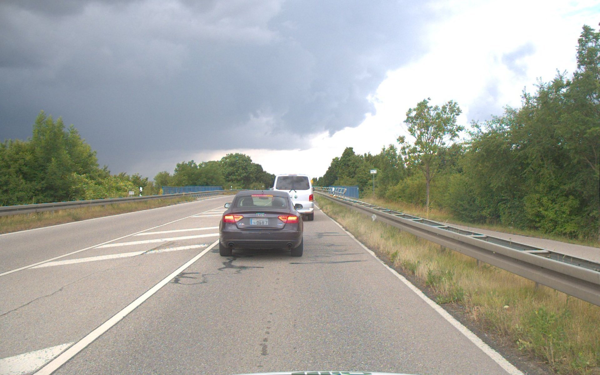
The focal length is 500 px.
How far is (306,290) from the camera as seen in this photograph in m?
7.51

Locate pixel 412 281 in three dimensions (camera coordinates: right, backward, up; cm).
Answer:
(176, -822, -150)

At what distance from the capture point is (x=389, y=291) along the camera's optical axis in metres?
7.39

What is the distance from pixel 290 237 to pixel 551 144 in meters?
9.91

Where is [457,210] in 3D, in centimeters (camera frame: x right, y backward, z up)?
(669, -2217, -109)

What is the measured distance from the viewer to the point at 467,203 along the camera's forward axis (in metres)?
21.4

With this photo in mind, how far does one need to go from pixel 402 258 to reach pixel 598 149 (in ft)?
33.1

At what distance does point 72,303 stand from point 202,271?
9.48 ft

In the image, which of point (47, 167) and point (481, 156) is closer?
point (481, 156)

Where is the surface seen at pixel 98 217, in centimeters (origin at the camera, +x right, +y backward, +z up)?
(-944, -2311, -147)

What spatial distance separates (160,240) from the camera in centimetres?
1403

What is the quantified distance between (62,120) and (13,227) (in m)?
13.4

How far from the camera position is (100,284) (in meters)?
7.73

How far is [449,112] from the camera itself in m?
28.3

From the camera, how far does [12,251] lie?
11700 millimetres

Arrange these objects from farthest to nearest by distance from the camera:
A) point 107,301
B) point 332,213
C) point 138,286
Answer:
point 332,213
point 138,286
point 107,301

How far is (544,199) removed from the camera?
1688 cm

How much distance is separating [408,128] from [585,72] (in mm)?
15319

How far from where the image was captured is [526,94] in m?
16.8

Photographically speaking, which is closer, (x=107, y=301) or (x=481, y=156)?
(x=107, y=301)

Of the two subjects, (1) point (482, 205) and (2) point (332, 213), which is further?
(2) point (332, 213)

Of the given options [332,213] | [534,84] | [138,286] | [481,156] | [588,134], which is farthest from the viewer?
[332,213]

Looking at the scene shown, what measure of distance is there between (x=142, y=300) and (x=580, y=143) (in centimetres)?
1343
